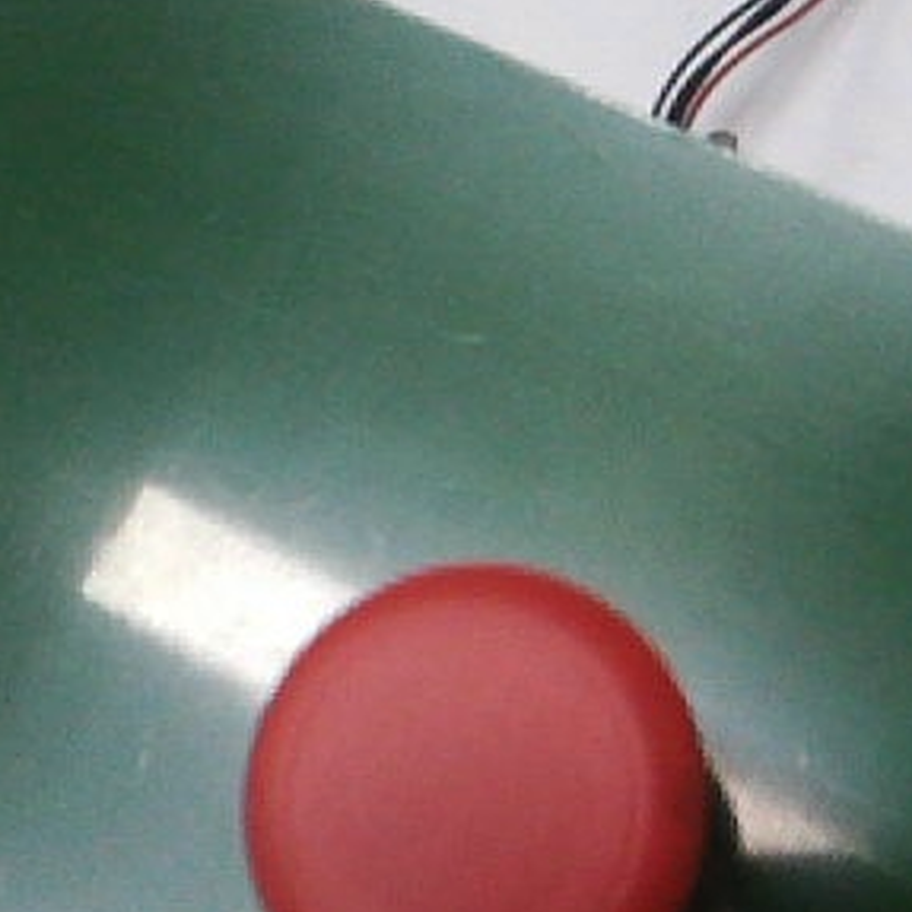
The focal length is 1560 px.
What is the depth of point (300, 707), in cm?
12.5
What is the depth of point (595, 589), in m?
0.201
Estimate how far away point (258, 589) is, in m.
0.207
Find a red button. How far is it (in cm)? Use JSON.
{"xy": [481, 802], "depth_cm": 12.1}
